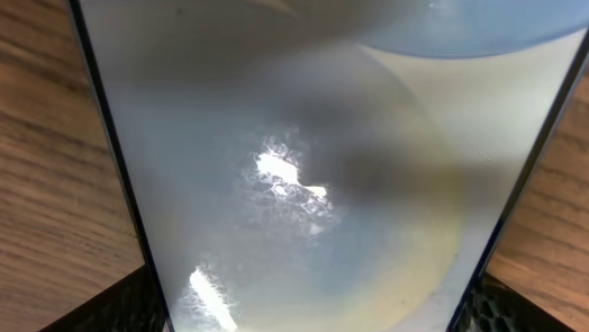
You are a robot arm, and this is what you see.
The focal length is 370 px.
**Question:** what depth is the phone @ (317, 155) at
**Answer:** ~2.5 in

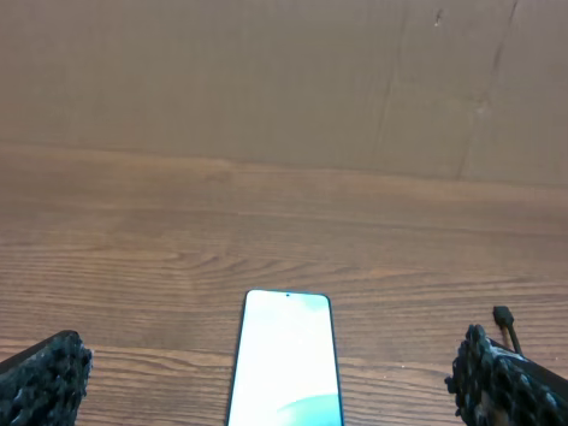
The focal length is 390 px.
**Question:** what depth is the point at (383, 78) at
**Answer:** ~22.3 in

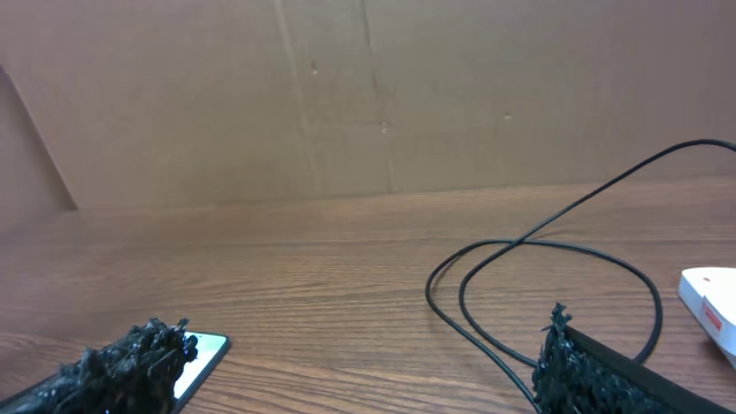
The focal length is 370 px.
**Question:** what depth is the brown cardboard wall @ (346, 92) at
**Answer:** ~24.0 in

